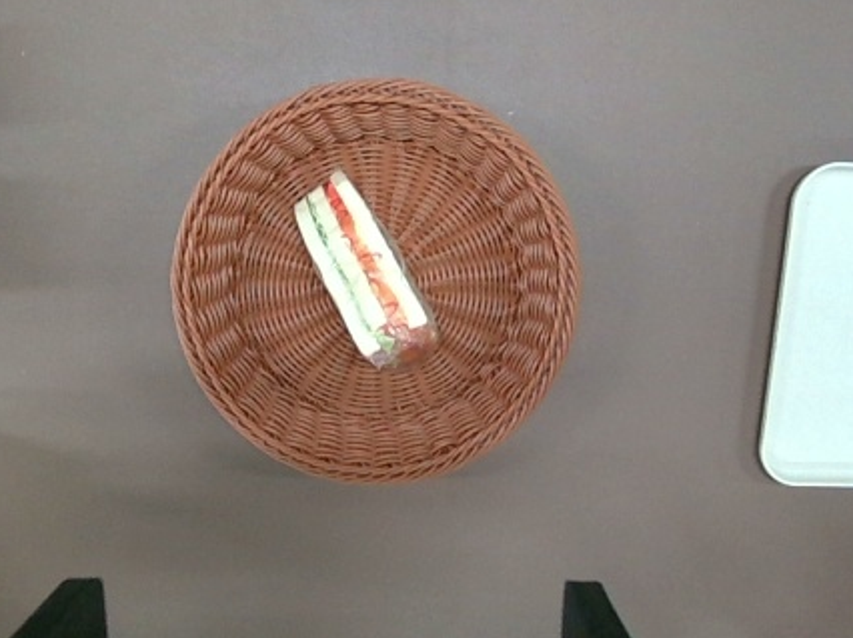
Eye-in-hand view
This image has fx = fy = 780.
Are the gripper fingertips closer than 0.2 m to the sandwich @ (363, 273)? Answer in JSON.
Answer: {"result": false}
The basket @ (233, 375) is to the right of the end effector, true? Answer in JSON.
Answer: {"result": false}
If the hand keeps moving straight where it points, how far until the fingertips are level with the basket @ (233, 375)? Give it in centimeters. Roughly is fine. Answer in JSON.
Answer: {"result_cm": 42}
